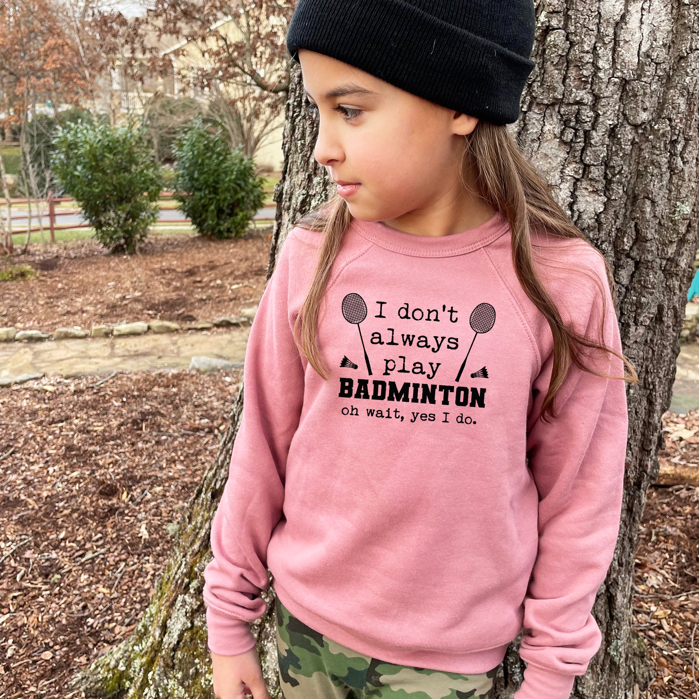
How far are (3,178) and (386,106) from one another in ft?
31.1

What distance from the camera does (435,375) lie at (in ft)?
3.99

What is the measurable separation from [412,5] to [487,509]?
869 mm

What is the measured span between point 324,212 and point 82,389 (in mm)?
3623

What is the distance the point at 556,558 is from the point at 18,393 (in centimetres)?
415

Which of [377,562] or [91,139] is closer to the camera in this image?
[377,562]

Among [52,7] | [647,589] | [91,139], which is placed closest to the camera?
[647,589]

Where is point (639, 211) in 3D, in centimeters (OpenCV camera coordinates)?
(67, -32, 156)

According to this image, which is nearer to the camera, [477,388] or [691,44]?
[477,388]

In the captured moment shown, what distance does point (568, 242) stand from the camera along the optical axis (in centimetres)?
131

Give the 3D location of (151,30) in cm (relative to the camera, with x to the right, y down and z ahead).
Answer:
(-355, -572, 1218)

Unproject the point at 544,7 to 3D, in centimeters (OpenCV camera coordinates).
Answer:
(42, -74, 147)

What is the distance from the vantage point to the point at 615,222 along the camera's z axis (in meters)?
1.56

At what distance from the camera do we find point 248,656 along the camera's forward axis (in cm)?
146

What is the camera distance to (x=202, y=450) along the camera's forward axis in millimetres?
3668

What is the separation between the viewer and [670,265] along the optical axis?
163cm

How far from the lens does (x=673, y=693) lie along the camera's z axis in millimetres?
2135

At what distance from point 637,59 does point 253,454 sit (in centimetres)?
117

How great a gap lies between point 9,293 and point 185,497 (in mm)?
5846

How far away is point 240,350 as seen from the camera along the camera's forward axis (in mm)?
5793

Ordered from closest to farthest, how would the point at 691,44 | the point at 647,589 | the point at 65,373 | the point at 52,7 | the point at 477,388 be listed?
1. the point at 477,388
2. the point at 691,44
3. the point at 647,589
4. the point at 65,373
5. the point at 52,7

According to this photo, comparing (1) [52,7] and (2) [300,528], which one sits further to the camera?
(1) [52,7]

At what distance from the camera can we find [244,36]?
33.8ft
